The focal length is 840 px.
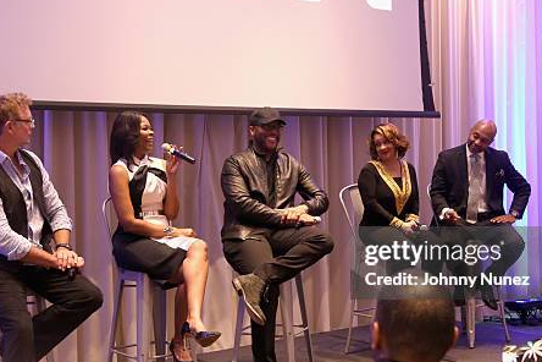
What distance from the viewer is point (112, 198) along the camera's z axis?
3.69 meters

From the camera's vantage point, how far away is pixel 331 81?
507 cm

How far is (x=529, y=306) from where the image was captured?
549 centimetres

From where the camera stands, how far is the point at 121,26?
14.0 feet

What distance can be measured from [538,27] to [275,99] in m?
2.54

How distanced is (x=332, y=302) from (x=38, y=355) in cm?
255

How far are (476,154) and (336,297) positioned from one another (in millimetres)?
1276

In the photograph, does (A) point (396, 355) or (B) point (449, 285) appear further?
(B) point (449, 285)

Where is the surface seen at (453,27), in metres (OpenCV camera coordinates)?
(1.28, -1.07, 5.88)

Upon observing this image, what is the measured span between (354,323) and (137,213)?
218cm

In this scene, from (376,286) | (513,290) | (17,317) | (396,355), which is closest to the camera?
(396,355)

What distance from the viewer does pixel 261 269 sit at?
3.74m

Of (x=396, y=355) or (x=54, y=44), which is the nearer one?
(x=396, y=355)

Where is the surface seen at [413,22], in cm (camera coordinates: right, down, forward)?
(93, -103, 547)

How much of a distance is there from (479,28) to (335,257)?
1.99m

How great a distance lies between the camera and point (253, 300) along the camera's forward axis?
12.0 feet

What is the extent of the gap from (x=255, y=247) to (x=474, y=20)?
2954 mm

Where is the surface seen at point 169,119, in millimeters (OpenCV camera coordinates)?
(-562, -340, 4657)

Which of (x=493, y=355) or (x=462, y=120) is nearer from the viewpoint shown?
(x=493, y=355)

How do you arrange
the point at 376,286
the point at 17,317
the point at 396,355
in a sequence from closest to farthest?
1. the point at 396,355
2. the point at 17,317
3. the point at 376,286

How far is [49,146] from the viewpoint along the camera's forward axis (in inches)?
164

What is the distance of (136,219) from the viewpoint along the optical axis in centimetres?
368

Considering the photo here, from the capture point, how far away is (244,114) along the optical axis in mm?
4686
